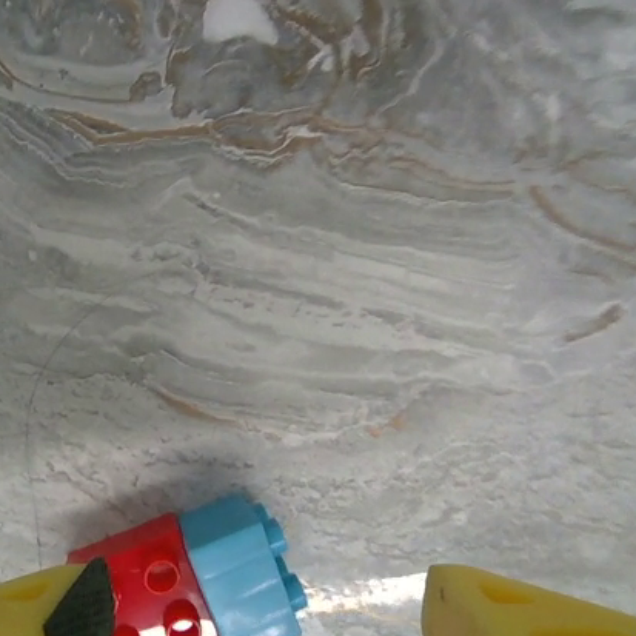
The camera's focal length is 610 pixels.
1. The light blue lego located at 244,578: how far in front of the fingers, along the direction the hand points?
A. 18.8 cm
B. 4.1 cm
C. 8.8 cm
B.
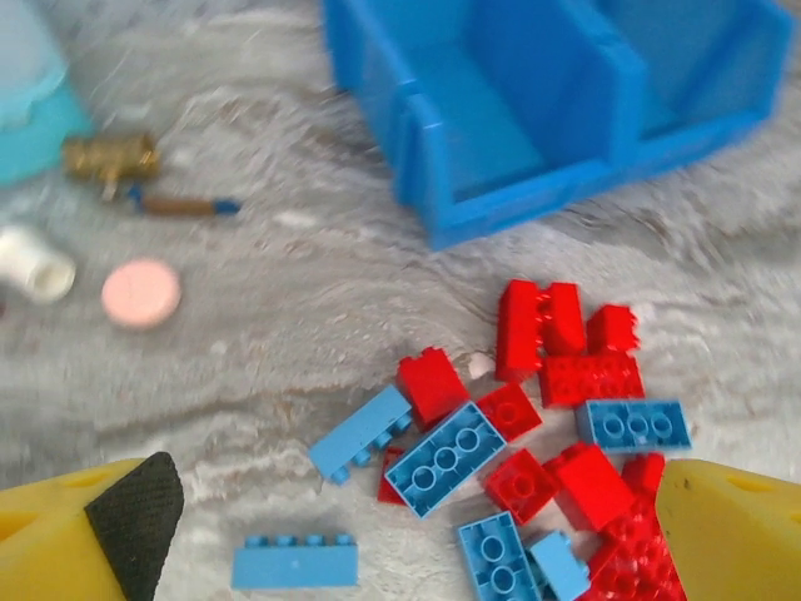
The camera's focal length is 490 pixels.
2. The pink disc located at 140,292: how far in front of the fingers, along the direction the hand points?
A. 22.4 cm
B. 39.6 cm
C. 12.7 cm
A.
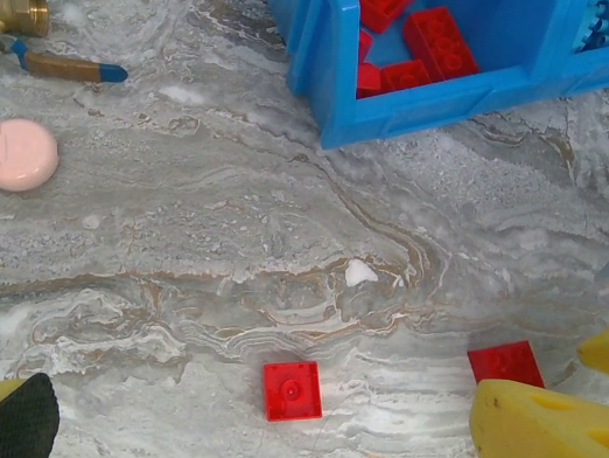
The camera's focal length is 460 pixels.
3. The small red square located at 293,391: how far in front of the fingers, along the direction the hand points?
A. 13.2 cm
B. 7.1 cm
A.
